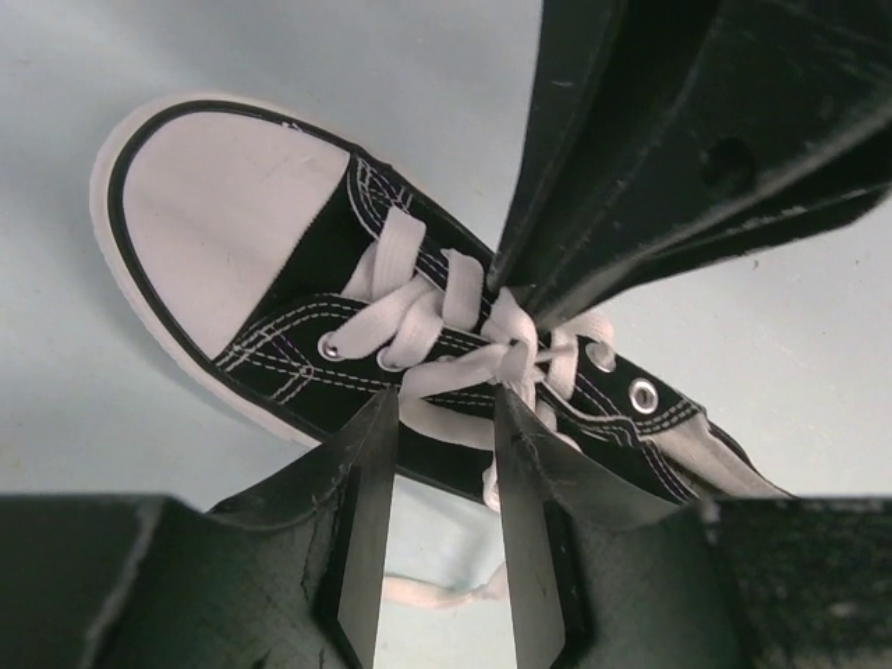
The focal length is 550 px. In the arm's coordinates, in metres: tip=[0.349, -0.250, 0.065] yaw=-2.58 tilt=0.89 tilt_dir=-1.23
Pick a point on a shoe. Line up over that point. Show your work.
Shoe: at (301, 279)
Where the gripper would land: (437, 400)
Gap right in the picture ≈ -0.038 m
Gap up in the picture ≈ 0.034 m
Picture right, in the arm's axes = (cos(yaw), sin(yaw)) = (cos(-2.58), sin(-2.58)) = (-0.846, -0.533)
Picture up, in the arm's axes = (-sin(yaw), cos(yaw)) = (0.533, -0.846)
Move = gap right * picture right + gap up * picture up = -0.038 * (-0.846, -0.533) + 0.034 * (0.533, -0.846) = (0.050, -0.009) m
Goal = tip + move = (0.349, -0.250) + (0.050, -0.009) = (0.399, -0.259) m
Length of the move = sqrt(0.050^2 + (-0.009)^2) = 0.051 m
Lined up to begin with (within 0.02 m)? 0.051 >= 0.02, so no
